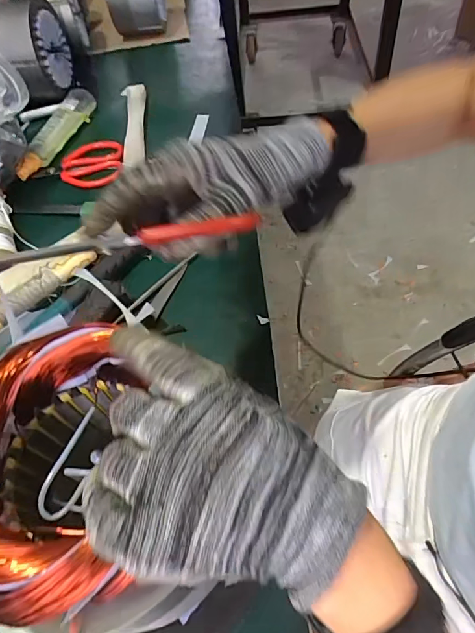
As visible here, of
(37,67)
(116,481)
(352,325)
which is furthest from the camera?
(352,325)

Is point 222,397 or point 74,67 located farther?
point 74,67

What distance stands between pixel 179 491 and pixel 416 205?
1.639m

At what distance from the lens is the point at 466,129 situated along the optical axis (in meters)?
0.354

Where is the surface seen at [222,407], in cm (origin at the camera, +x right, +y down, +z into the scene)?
(-0.6, 3.9, 18.0)

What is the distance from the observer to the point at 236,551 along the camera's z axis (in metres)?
0.173

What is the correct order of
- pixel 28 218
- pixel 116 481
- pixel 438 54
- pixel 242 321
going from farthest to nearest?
pixel 438 54 > pixel 28 218 > pixel 242 321 > pixel 116 481

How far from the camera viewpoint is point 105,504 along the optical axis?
0.168 m

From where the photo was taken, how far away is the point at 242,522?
17.2cm

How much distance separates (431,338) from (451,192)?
683 millimetres

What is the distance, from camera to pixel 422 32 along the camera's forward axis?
220.1 cm

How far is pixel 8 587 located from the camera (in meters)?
0.173

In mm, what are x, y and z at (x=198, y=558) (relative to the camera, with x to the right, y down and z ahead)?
(-15, 96, 168)

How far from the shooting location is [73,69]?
0.768 m

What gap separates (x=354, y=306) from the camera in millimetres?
1275

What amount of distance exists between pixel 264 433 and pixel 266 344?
0.878 feet

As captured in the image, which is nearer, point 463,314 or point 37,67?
point 37,67

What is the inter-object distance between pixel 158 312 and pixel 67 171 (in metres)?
0.318

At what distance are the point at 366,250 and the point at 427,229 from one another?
0.267m

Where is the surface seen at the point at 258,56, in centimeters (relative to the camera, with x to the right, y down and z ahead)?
(11.9, -146.1, 228.3)

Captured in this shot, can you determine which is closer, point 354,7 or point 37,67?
point 37,67

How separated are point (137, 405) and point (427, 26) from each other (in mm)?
2813

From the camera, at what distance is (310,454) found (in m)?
0.196
